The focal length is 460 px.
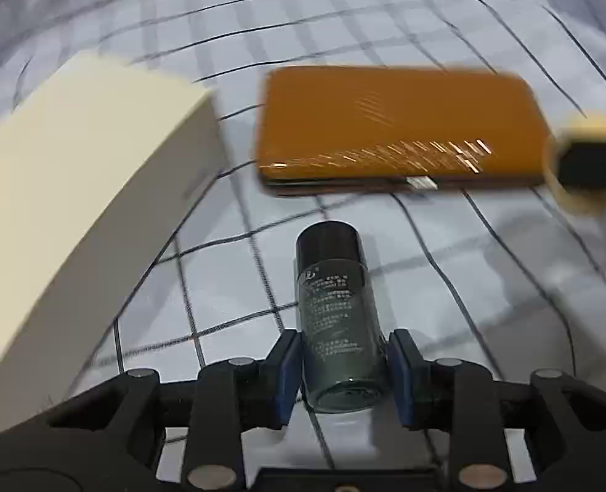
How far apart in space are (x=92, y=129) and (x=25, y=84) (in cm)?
17.7

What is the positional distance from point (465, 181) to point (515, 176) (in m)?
0.025

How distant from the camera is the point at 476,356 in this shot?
0.158 metres

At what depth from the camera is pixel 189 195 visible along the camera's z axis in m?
0.212

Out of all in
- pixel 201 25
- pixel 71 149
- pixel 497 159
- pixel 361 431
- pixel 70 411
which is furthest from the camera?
pixel 201 25

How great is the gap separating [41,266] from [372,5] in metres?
0.281

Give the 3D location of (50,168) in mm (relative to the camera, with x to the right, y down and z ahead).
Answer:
(-108, -32, 171)

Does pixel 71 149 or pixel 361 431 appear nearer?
pixel 361 431

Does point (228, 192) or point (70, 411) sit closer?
point (70, 411)

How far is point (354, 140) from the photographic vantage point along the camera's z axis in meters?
0.209

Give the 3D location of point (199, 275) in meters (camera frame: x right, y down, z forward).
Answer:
(-0.046, 0.013, 0.200)

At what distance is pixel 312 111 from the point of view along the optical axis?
21.9cm

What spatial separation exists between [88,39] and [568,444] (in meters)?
0.383

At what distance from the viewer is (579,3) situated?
262 millimetres

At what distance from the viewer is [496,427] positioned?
70 millimetres

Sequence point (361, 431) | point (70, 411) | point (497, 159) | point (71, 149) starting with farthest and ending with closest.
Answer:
point (497, 159)
point (71, 149)
point (361, 431)
point (70, 411)

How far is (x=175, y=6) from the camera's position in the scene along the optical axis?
12.30 inches

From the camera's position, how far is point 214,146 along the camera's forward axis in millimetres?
215

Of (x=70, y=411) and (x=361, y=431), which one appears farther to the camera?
(x=361, y=431)

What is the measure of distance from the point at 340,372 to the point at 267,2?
0.285 m

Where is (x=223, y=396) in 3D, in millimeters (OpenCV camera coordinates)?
(-16, 30, 86)

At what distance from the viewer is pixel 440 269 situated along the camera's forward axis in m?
0.184

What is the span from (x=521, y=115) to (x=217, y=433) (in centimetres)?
21.0
